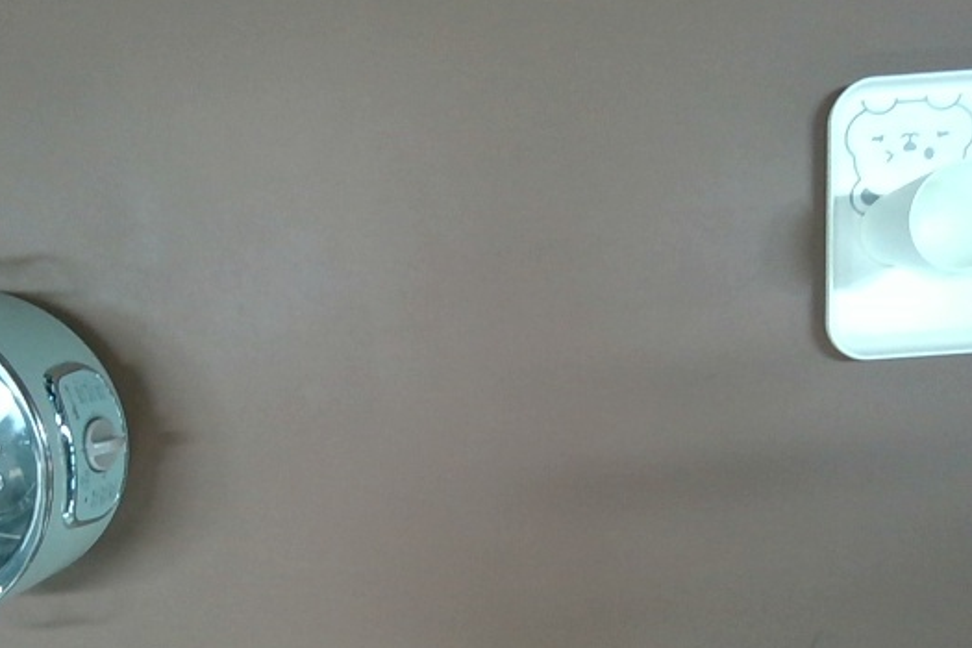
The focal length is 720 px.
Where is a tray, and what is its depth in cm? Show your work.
Position in the image: (922, 326)
Edges: (928, 73), (928, 356)
Apparent span = 356 - 73 = 283 px
Physical span ≈ 22.3 cm
Distance from the camera = focal length · physical span / apparent span = 720 · 22.3 / 283 = 56.7 cm
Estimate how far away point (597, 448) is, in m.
0.614
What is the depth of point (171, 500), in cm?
62.7
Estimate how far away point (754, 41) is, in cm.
56.4
